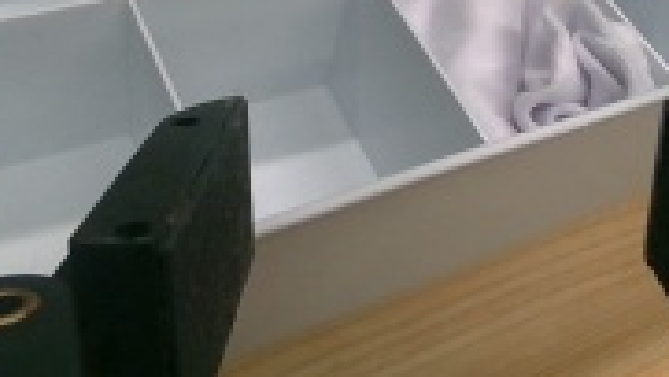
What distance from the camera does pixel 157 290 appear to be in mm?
76

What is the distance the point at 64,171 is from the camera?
0.251 metres

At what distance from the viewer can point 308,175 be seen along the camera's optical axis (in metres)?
0.266

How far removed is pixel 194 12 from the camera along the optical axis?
0.230 meters

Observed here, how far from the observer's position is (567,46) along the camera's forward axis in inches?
10.21

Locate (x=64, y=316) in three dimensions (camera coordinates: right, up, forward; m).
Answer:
(-0.023, -0.011, 0.071)

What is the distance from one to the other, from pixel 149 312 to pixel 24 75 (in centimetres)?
16.4

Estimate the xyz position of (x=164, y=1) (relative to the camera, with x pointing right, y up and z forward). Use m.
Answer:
(-0.047, 0.052, 0.221)

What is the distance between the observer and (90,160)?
25.3cm

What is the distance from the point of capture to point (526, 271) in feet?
0.914

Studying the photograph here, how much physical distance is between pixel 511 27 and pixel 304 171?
84mm

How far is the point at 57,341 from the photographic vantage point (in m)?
0.068

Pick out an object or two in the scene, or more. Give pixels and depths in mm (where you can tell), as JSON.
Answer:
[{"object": "tray wall", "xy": [626, 157]}, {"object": "cloth", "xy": [530, 35], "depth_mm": 265}]
